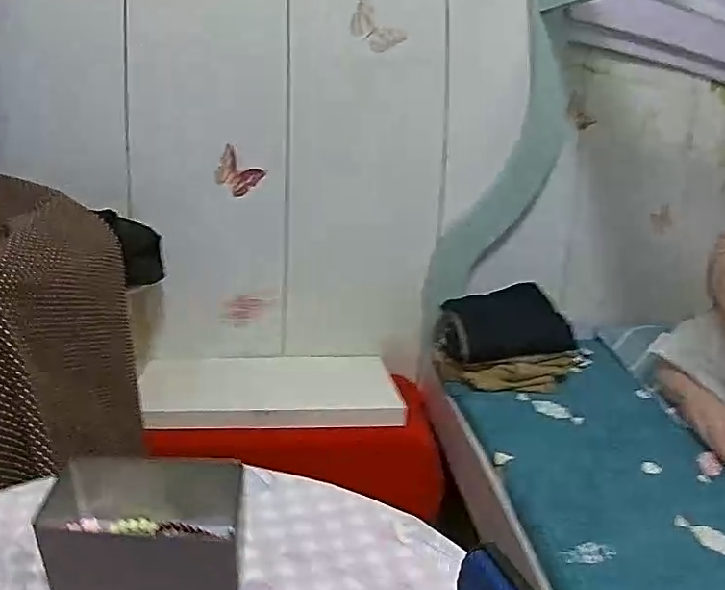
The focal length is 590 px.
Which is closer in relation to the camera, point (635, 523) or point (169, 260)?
point (635, 523)

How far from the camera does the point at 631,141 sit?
1568 mm

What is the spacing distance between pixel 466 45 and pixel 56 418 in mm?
1287

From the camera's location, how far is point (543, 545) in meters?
0.882

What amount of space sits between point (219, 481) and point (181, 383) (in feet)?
3.373

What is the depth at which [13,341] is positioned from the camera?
0.717 m

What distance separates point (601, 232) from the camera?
1.630 metres

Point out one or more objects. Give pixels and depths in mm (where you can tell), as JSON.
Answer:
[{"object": "beads", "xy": [139, 525]}, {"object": "teal mattress", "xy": [700, 525], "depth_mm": 923}]

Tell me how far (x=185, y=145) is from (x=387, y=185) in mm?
514

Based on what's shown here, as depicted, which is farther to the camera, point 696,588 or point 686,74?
point 686,74

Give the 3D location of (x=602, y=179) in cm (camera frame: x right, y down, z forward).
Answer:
(69.7, -34.0, 158.9)

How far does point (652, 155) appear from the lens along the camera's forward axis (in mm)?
1587

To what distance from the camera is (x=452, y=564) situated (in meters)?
0.434

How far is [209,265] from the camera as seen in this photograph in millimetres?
1498

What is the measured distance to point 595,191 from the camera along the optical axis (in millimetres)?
1593

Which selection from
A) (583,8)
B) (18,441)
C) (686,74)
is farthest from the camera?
(686,74)

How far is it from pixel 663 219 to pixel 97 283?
5.131 feet

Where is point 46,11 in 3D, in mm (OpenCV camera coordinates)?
(-734, -753, 1227)
